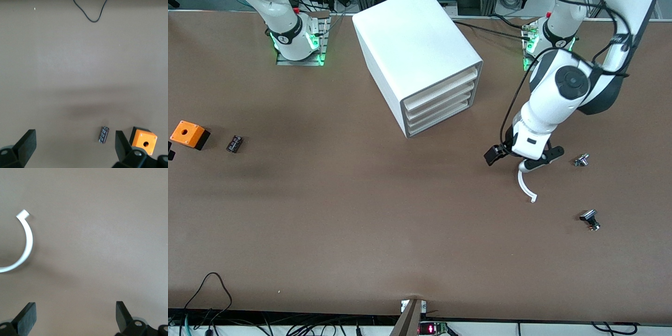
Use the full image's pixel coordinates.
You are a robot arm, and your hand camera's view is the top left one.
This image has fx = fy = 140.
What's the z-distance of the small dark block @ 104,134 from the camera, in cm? 53.8 cm.
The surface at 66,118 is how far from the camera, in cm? 55.5 cm.
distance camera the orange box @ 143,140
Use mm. 508 mm.
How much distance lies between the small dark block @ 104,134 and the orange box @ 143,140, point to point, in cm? 15.2 cm.
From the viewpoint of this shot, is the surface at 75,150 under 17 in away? No.
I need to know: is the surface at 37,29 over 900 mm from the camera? No.
